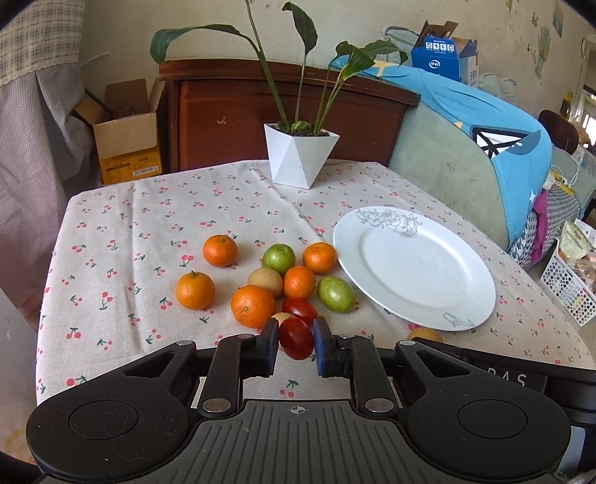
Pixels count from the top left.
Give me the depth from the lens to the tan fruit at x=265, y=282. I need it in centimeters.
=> 21.4 cm
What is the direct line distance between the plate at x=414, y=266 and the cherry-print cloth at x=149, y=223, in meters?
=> 0.295 m
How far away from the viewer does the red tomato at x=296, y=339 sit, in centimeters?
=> 13.6 cm
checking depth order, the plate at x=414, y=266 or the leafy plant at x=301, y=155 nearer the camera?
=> the plate
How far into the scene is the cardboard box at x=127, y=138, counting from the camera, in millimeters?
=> 398 mm
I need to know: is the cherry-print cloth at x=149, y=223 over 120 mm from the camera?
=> yes
